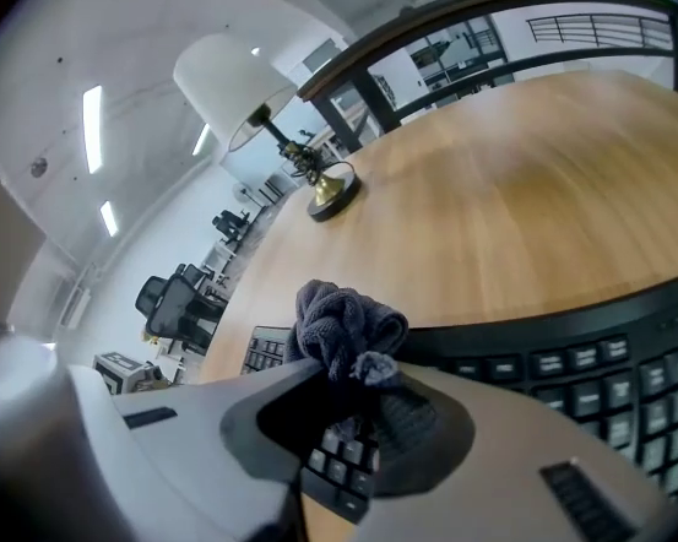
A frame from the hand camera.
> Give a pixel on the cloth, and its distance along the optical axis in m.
(342,323), 0.096 m
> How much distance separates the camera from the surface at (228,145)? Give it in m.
0.228
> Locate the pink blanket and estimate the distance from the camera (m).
no pink blanket visible
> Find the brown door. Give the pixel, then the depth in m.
no brown door in this image
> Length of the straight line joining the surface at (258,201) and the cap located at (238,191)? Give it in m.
not in frame
